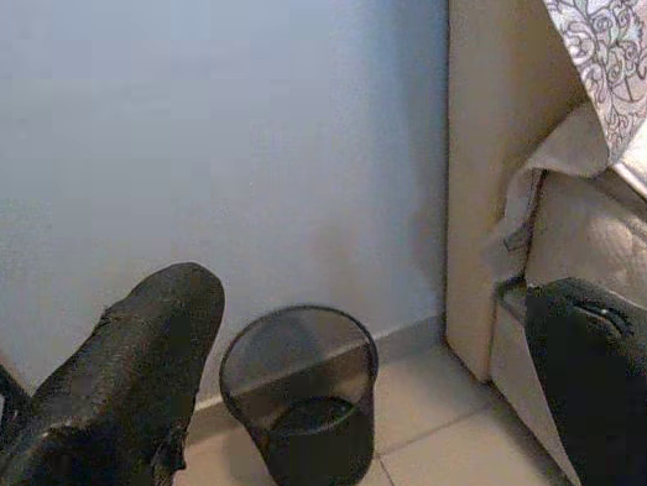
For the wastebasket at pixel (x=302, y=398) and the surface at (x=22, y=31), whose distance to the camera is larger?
wastebasket at pixel (x=302, y=398)
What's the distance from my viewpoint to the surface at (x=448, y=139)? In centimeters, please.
83.8
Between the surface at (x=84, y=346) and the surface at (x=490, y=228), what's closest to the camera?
surface at (x=84, y=346)
